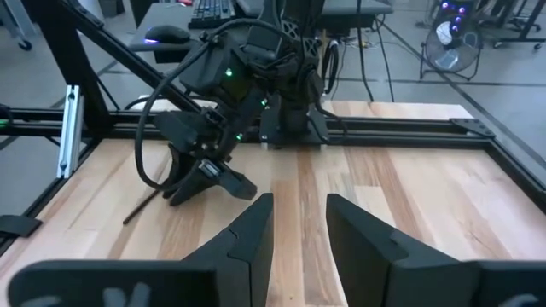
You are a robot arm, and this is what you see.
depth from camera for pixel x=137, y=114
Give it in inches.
I'd estimate 21.3 in.

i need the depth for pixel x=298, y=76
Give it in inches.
Estimated at 16.2 in.

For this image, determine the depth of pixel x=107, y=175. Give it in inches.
17.1 in, roughly.

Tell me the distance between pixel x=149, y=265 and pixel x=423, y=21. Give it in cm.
498.2 cm or so.

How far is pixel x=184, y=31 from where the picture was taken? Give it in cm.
Roughly 75.1 cm from the viewpoint.

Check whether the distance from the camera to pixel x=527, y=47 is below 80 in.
No.

